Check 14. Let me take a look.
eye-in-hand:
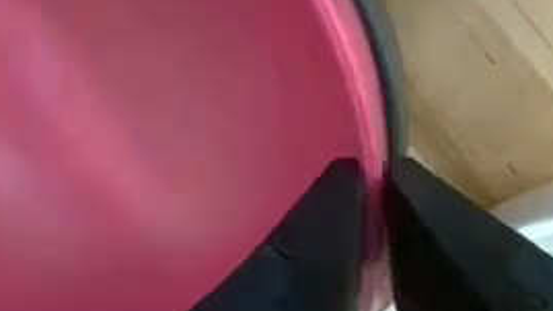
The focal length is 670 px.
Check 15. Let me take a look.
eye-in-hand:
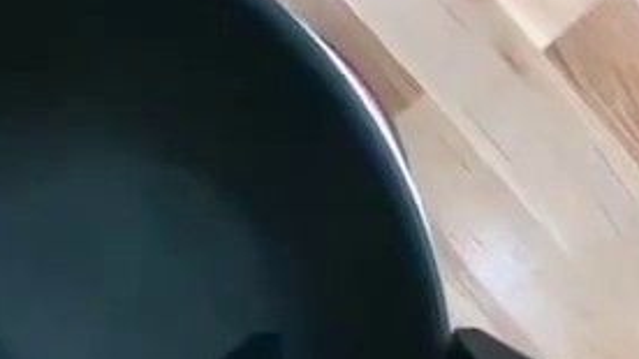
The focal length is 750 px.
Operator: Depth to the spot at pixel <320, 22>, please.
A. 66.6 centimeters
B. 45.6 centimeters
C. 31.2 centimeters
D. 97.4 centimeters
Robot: C.
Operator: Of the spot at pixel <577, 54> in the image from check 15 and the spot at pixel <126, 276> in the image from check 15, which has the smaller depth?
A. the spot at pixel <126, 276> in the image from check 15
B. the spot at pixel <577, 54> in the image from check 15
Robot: A.
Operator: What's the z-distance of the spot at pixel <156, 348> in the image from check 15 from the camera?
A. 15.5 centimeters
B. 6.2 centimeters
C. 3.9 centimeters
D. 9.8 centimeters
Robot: A.
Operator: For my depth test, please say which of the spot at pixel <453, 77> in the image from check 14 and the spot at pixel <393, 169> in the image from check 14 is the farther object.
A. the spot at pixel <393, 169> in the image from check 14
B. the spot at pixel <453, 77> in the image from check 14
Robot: B.
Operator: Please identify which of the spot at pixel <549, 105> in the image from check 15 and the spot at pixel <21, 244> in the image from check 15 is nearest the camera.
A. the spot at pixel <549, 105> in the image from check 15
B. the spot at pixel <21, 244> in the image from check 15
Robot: B.
